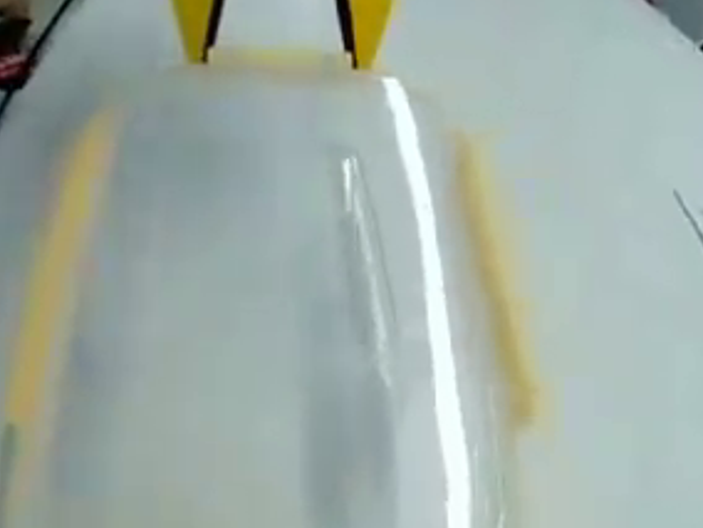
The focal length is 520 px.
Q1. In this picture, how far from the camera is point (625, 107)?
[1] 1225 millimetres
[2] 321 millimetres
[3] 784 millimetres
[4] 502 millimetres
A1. [4] 502 millimetres

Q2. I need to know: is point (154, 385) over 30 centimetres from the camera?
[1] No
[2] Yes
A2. [1] No

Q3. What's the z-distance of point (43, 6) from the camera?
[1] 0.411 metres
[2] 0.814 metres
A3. [2] 0.814 metres

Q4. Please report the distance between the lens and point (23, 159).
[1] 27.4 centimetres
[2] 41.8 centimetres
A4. [1] 27.4 centimetres

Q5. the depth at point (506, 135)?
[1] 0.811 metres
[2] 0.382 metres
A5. [2] 0.382 metres

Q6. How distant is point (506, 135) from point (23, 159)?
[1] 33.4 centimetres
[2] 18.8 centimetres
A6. [1] 33.4 centimetres

